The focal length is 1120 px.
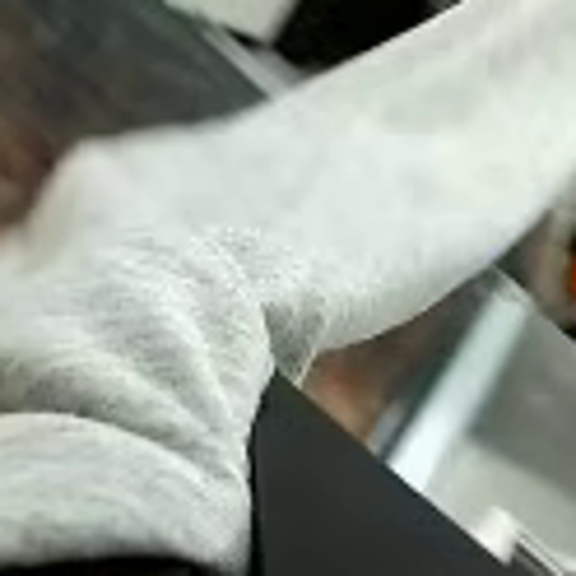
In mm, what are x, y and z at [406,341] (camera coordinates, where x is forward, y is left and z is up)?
(1103, -115, -52)

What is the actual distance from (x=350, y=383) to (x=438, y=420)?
9.1 cm

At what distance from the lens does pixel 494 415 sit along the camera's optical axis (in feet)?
3.588

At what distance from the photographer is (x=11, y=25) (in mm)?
1079

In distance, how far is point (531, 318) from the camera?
125.2cm

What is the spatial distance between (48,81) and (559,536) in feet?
2.072

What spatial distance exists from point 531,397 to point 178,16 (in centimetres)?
57.5

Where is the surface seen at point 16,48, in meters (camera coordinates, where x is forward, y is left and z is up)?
(1.059, 0.263, 0.232)

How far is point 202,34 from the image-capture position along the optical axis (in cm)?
127.1

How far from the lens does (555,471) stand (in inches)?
42.67

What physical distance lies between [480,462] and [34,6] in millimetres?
629

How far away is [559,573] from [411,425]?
17.3 centimetres

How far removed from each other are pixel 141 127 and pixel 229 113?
5.17 inches

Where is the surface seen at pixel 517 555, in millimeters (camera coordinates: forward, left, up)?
(952, -190, -222)

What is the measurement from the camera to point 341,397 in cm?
99.6

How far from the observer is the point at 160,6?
1.258m

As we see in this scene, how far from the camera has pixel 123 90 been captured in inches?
43.79

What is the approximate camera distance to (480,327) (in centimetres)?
118.0
